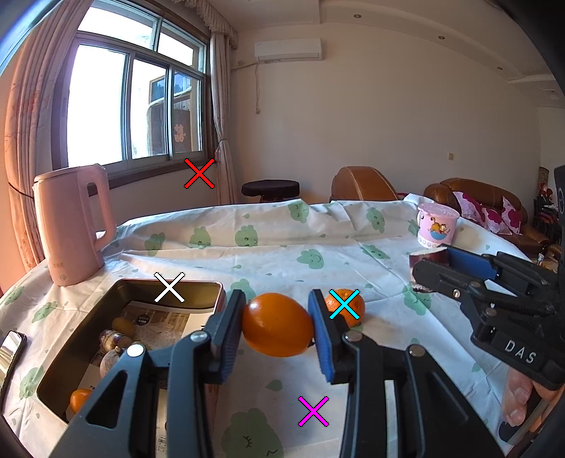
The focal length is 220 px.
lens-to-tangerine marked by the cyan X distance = 207 millimeters
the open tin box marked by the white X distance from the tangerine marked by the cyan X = 197 millimeters
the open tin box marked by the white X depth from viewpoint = 228 millimeters
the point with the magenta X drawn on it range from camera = 129 millimeters
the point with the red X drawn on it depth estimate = 1966 millimeters
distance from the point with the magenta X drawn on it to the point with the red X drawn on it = 2154 millimeters
